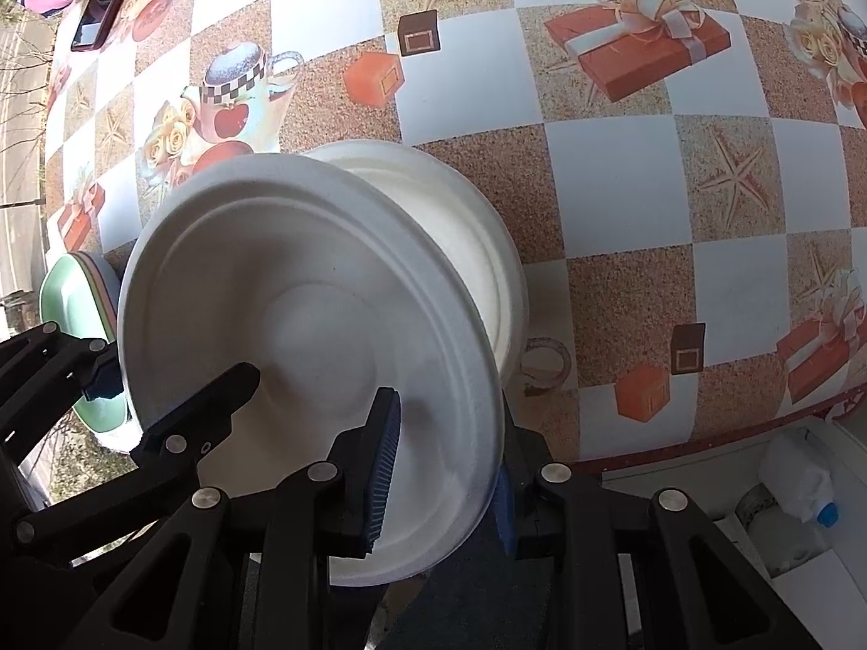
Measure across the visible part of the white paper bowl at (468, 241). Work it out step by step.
Real size ≈ 8.8 cm
Opposite edges: (368, 141), (527, 330)
Size in the image = √((527 - 368)² + (330 - 141)²) = 247 px
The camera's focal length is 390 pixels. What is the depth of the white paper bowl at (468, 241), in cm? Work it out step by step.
Depth = focal length × real size / size in the image = 390 × 8.8 / 247 = 13.9 cm
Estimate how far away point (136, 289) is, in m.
0.099
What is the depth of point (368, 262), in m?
0.117
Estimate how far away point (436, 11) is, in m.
0.152
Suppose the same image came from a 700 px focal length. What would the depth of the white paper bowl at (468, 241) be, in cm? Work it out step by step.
Depth = focal length × real size / size in the image = 700 × 8.8 / 247 = 24.9 cm
